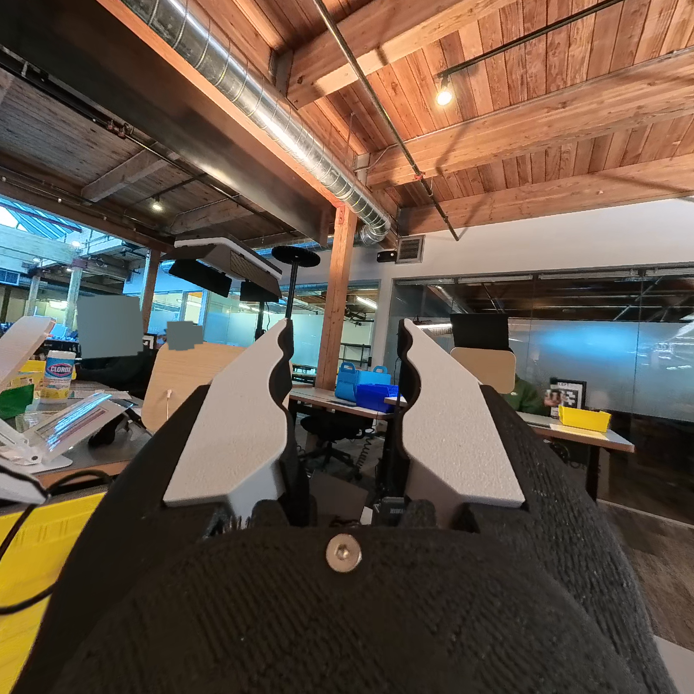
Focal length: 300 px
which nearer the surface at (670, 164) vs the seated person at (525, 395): seated person at (525, 395)
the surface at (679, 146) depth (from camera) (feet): 9.0
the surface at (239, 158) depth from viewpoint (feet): 8.0
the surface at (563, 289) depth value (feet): 11.2
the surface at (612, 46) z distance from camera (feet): 6.7
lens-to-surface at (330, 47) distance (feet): 6.9
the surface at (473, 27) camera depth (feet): 6.6
